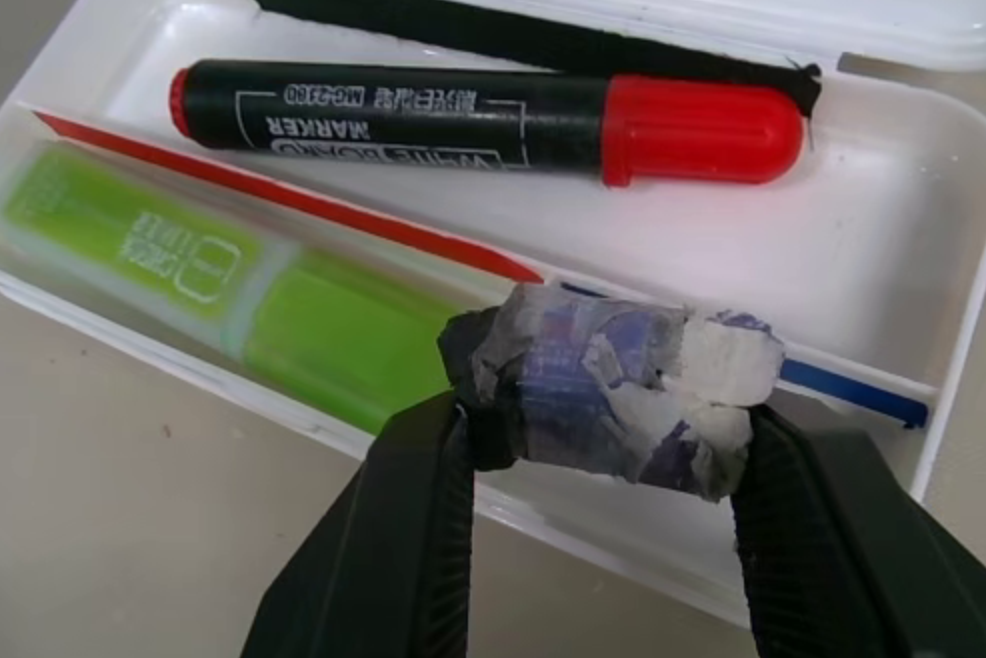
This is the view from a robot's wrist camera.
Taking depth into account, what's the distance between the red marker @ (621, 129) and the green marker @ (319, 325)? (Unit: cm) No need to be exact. 6
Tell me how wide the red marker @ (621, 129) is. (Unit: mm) 17
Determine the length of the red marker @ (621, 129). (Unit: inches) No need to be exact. 5
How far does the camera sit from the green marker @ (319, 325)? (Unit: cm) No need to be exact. 14
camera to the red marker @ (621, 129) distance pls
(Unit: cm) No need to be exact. 14
